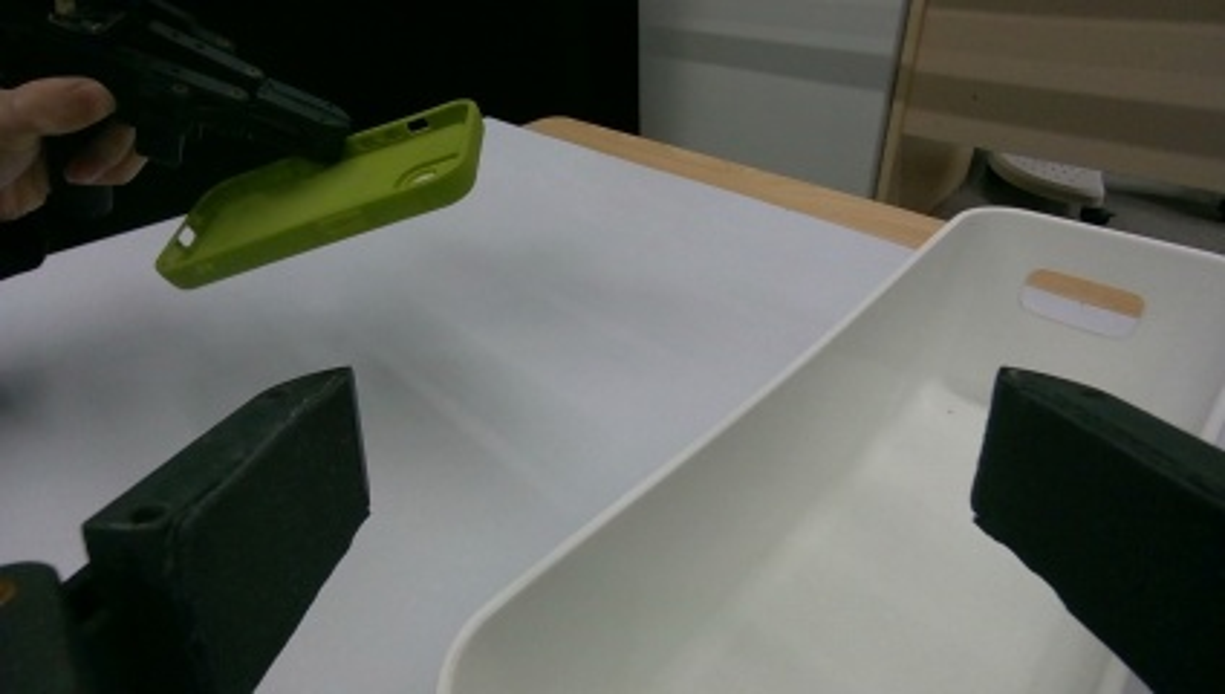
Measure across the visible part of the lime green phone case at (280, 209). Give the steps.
Physical size ≈ 15.6 cm
Edges: (166, 248), (481, 143)
Size in the image = √((481 - 166)² + (248 - 143)²) = 332 px
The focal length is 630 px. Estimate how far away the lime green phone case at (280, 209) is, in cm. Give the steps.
Depth = focal length · physical size / size in the image = 630 · 15.6 / 332 = 29.6 cm
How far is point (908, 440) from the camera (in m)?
0.283
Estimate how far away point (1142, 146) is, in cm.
114.6
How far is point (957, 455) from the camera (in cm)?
27.4
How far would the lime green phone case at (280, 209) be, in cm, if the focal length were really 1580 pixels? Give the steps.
Depth = focal length · physical size / size in the image = 1580 · 15.6 / 332 = 74.2 cm
